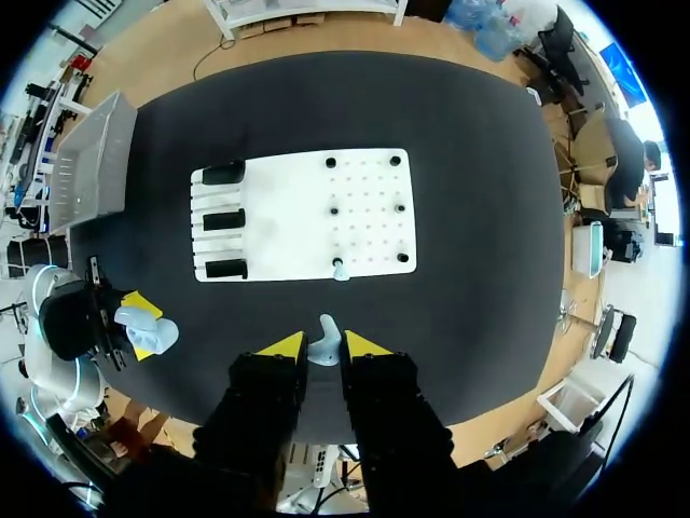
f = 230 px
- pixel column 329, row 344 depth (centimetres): 10.5
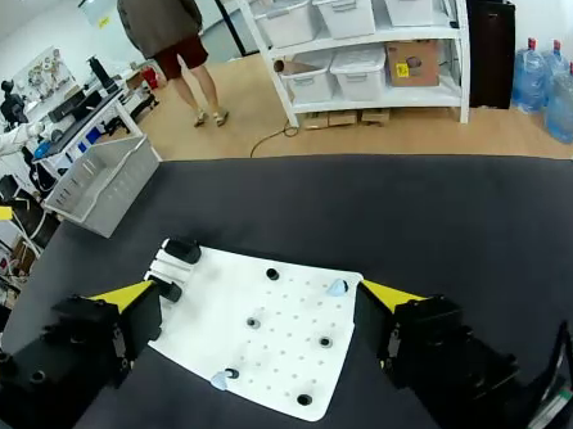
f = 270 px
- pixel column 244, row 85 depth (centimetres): 258.6
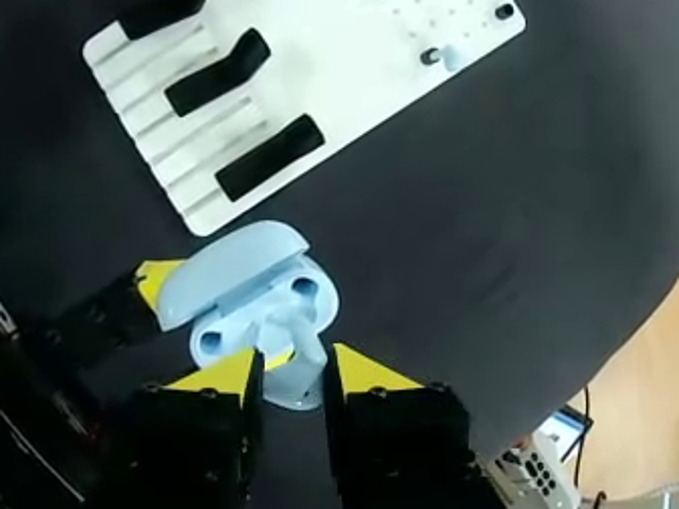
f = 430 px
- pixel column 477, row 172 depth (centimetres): 30.2
